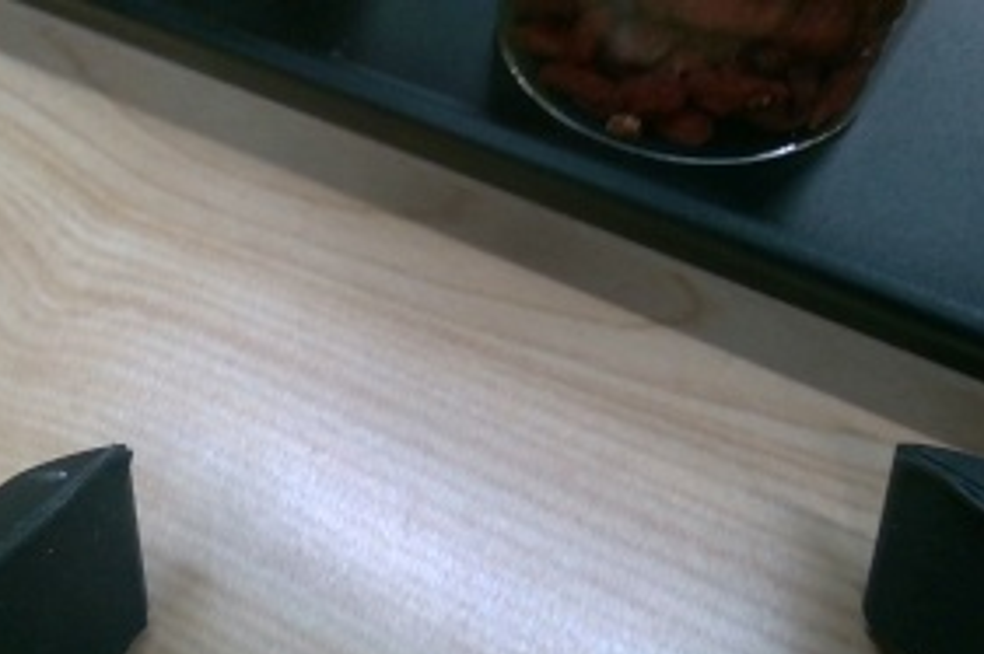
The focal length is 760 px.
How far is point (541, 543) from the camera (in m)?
0.100
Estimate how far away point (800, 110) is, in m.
0.111
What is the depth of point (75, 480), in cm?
7.2
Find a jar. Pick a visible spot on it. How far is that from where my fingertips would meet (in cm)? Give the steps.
Where the fingertips would meet: pixel (500, 463), depth ≈ 11.2 cm
Jar: pixel (691, 78), depth ≈ 10.7 cm
Ahead = object depth - fingertip depth = 10.7 - 11.2 = -0.5 cm
Right of the fingertips ≈ 2.7 cm
Down from the fingertips ≈ -5.5 cm
Distance = sqrt(ahead^2 + right^2 + down^2) = sqrt((-0.5)^2 + 2.7^2 + (-5.5)^2) = 6.1 cm
